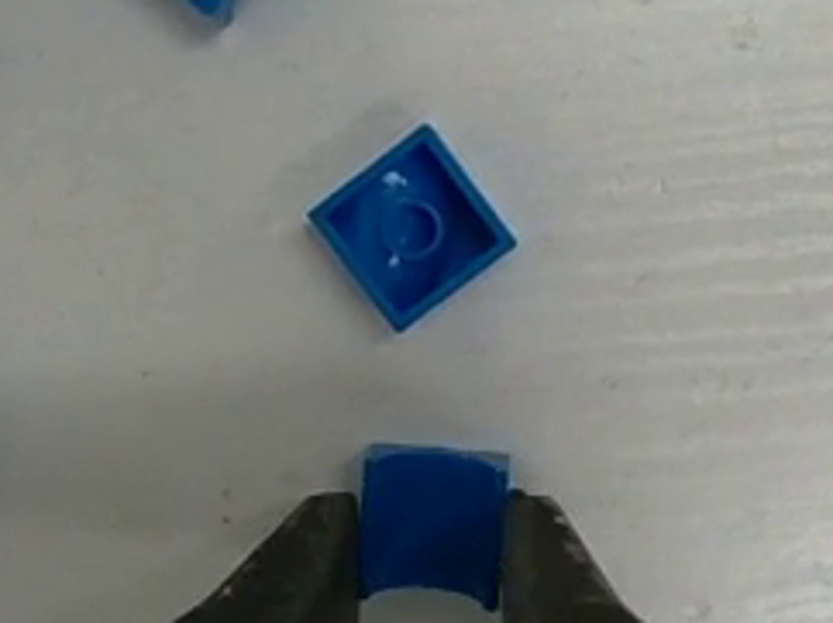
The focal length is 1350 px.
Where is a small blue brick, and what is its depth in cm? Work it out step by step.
Location: (407, 228)
Endpoints: (367, 170), (457, 288)
Span in pixels = √((457 - 367)² + (288 - 170)²) = 148 px
Physical span ≈ 1.5 cm
Depth = focal length · physical span / span in pixels = 1350 · 1.5 / 148 = 13.7 cm
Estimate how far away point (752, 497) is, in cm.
15.2
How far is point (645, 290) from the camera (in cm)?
14.9
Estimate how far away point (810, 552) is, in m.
0.153
